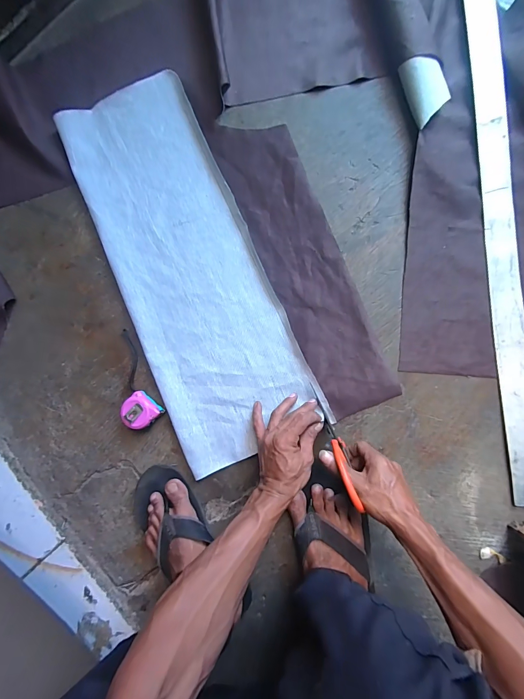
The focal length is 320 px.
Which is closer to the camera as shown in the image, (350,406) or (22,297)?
(350,406)

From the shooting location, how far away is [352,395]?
52.3 centimetres

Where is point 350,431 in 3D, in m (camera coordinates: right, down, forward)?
(0.148, 0.138, 0.534)

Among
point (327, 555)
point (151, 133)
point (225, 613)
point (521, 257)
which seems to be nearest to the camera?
point (225, 613)

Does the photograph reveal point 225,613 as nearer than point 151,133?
Yes

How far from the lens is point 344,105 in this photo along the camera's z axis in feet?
1.855

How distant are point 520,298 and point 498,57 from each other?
1.309 feet

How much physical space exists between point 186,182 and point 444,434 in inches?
24.61

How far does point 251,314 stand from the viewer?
55.5 centimetres

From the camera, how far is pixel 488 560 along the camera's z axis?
0.505 meters

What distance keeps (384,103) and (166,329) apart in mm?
549

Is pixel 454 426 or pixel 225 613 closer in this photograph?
pixel 225 613

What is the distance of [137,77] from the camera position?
0.598 m

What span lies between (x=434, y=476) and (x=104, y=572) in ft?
1.938

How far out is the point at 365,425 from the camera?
53.3cm

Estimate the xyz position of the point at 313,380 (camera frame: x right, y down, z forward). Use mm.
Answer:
(84, 52, 525)

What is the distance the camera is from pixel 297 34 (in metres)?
0.574

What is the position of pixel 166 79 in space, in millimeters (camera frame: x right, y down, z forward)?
(-177, -500, 590)

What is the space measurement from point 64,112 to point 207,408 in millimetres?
609

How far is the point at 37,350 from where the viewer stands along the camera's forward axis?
23.49 inches

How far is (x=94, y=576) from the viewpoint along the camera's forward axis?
21.90 inches

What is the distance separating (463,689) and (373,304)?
45.8cm

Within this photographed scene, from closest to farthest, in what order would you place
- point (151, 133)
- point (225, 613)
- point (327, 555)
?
1. point (225, 613)
2. point (327, 555)
3. point (151, 133)
